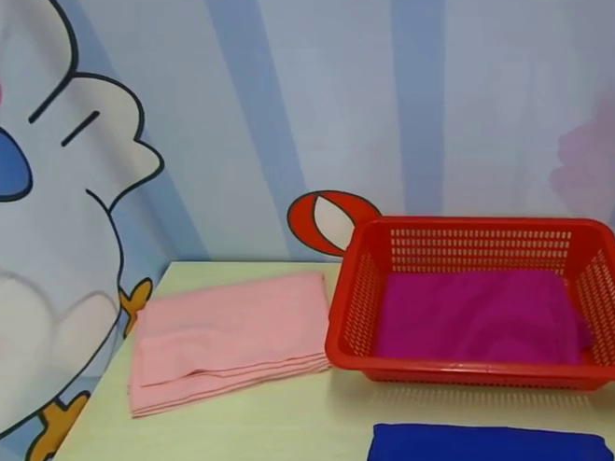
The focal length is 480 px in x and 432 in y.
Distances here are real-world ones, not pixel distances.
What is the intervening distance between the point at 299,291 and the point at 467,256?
0.249m

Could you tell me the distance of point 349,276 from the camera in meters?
0.598

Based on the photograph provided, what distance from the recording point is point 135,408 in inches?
24.13

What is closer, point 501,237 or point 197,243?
point 501,237

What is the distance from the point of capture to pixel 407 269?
0.681m

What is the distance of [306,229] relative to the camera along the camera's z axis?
728mm

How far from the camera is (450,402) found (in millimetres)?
547

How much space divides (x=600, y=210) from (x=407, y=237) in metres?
0.271

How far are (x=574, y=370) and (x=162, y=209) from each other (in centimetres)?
59.7

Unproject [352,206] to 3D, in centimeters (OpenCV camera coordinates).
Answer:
(6.4, -3.8, 68.2)

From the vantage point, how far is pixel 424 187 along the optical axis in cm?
63.0

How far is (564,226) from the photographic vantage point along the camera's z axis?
23.62 inches

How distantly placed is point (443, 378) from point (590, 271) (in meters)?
0.270

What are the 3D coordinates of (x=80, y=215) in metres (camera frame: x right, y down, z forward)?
(-0.260, -0.019, 0.632)

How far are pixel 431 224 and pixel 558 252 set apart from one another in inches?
7.60

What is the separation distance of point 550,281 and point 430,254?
172 millimetres

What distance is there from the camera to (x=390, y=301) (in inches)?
25.23

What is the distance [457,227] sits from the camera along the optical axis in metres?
0.654

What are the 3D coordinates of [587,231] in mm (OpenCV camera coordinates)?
(368, 1, 584)
